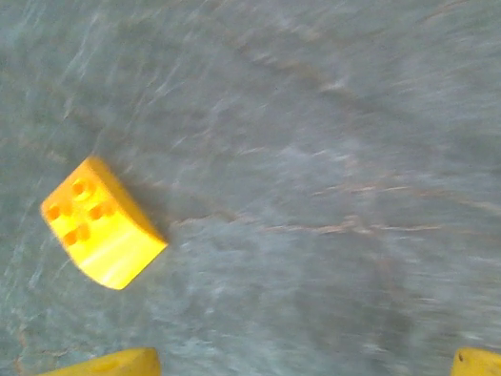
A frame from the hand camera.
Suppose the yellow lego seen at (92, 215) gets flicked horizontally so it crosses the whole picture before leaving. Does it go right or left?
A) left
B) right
B)
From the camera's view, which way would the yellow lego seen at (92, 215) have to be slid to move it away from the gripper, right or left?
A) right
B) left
B)
